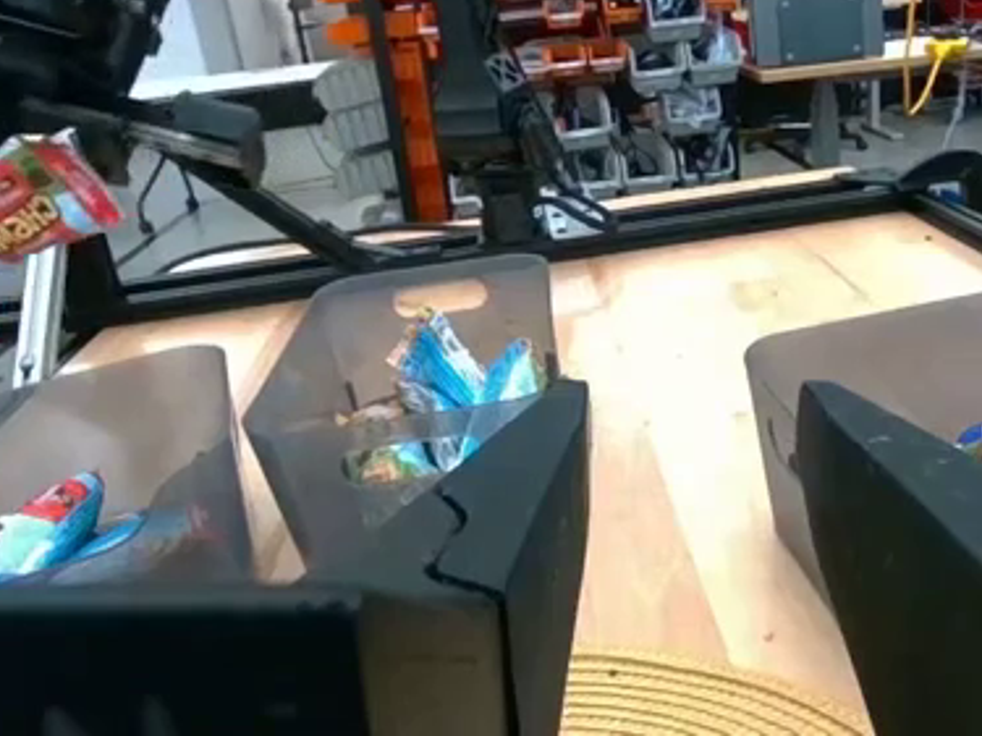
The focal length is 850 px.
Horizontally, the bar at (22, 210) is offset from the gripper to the left.
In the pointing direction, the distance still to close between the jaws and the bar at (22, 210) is 8 in.
